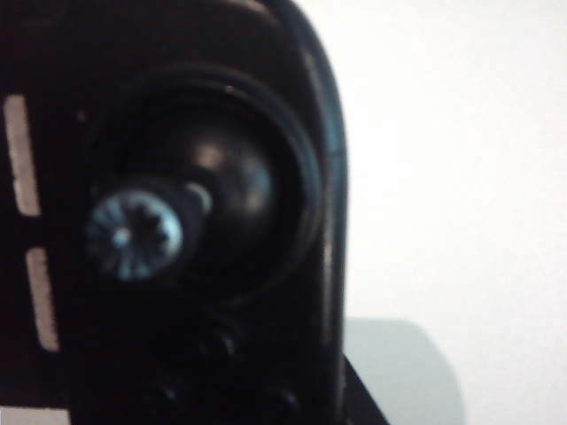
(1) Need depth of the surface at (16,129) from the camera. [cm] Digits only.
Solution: 6.3
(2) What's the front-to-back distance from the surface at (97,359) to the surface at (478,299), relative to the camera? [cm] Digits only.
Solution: 3.4
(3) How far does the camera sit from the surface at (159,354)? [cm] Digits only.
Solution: 6.1
